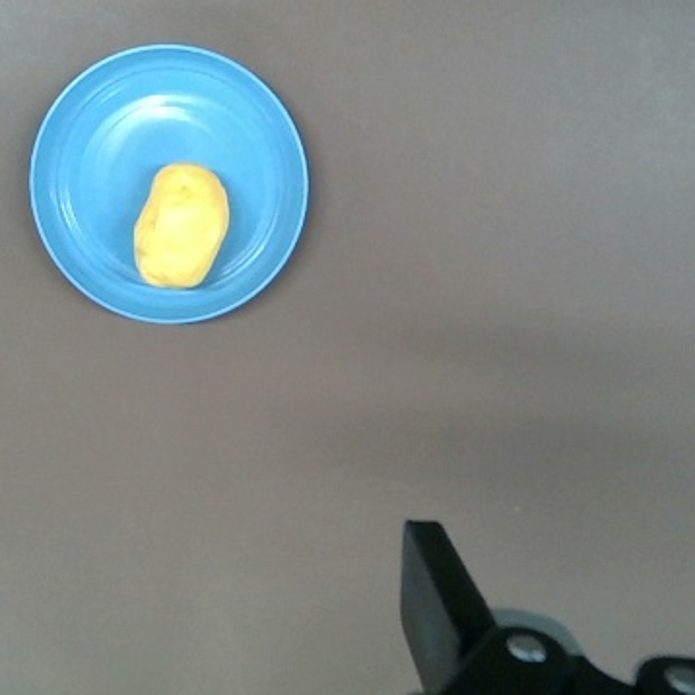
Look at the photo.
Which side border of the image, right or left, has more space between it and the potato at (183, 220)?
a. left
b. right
b. right
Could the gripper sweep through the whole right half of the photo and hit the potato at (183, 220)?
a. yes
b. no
b. no
